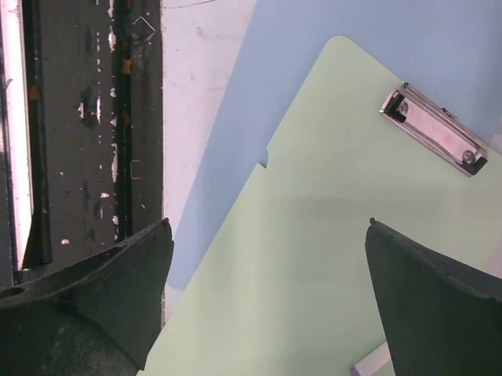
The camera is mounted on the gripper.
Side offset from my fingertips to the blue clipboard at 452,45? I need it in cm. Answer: About 14.0 cm to the right, I think.
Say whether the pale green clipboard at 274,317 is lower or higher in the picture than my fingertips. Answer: In the picture, the pale green clipboard at 274,317 appears lower than the fingertips.
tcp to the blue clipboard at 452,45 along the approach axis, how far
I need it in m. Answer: Around 0.164 m forward.
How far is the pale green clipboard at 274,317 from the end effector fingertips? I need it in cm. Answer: 13.7 cm away.
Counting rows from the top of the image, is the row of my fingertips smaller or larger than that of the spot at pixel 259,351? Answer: The row number is smaller for the fingertips.
